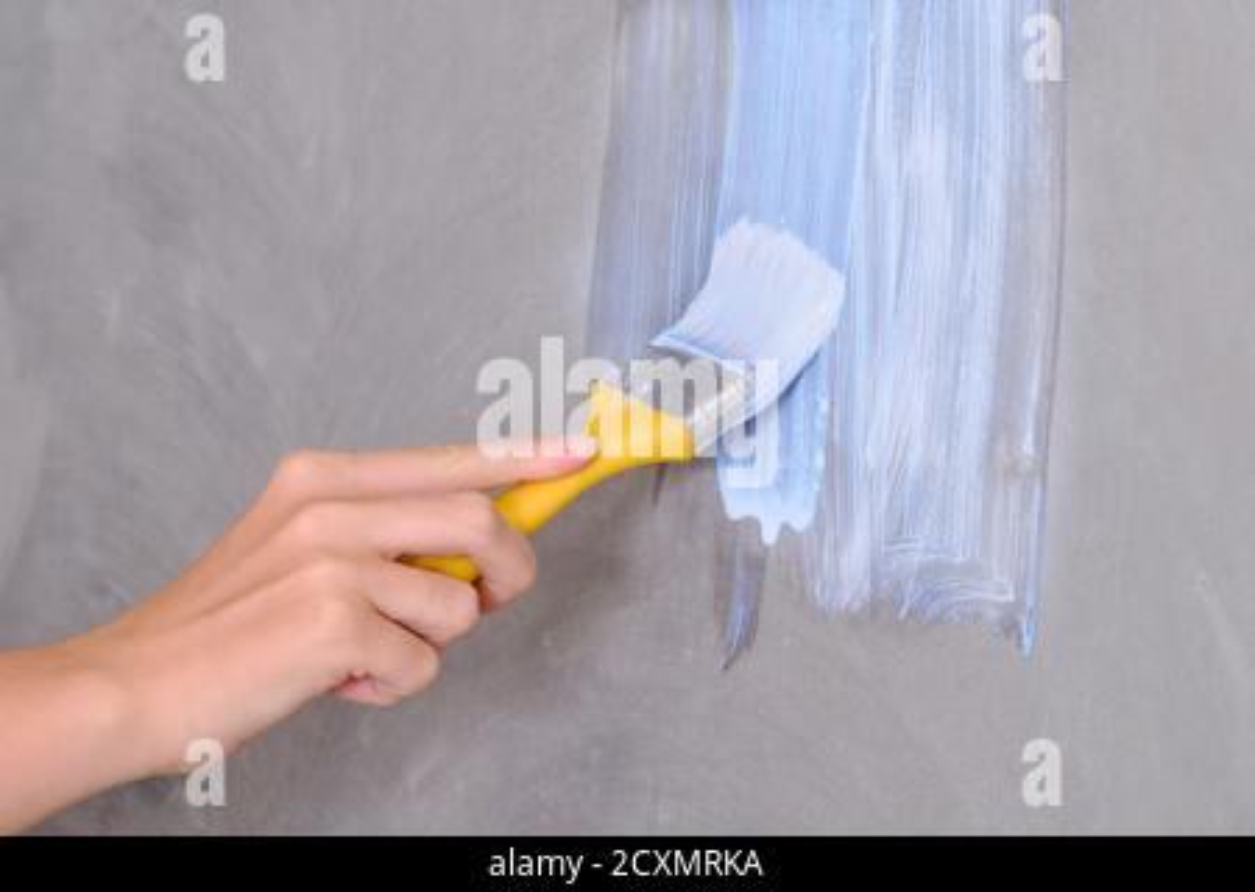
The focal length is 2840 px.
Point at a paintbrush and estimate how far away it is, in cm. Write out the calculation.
Position in the image: (698, 372)
Edge pixels: (458, 578), (821, 260)
Size in the image = √((821 − 458)² + (578 − 260)²) = 483 px
Actual size ≈ 12.5 cm
Distance = focal length × actual size ÷ size in the image = 2840 × 12.5 ÷ 483 = 73.5 cm
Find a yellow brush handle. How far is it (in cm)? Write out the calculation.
Position in the image: (617, 455)
Edge pixels: (430, 570), (667, 413)
Size in the image = √((667 − 430)² + (570 − 413)²) = 284 px
Actual size ≈ 7.2 cm
Distance = focal length × actual size ÷ size in the image = 2840 × 7.2 ÷ 284 = 72.0 cm
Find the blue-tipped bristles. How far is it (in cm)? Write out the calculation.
Position in the image: (759, 310)
Edge pixels: (726, 419), (804, 246)
Size in the image = √((804 − 726)² + (419 − 246)²) = 190 px
Actual size ≈ 5.0 cm
Distance = focal length × actual size ÷ size in the image = 2840 × 5.0 ÷ 190 = 74.7 cm
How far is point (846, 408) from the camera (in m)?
0.740
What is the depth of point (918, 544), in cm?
74.0
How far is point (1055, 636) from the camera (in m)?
0.730
